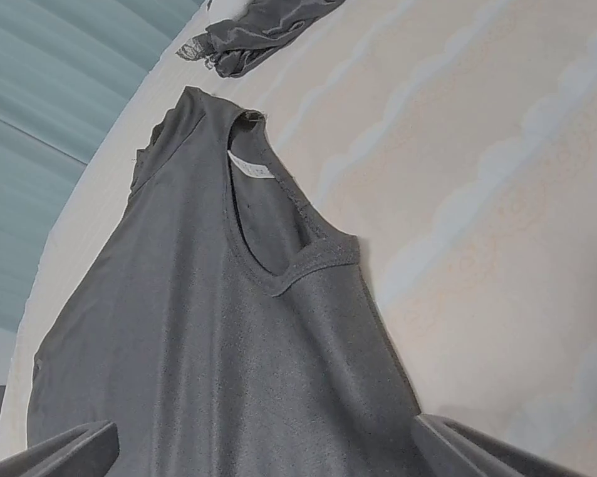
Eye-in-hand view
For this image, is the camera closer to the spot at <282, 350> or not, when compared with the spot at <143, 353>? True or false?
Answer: True.
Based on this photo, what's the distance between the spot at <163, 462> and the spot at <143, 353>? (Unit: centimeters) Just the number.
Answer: 9.7
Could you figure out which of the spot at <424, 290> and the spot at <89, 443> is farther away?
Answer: spot at <424, 290>
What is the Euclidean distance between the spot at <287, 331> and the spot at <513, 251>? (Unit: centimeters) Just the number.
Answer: 10.3
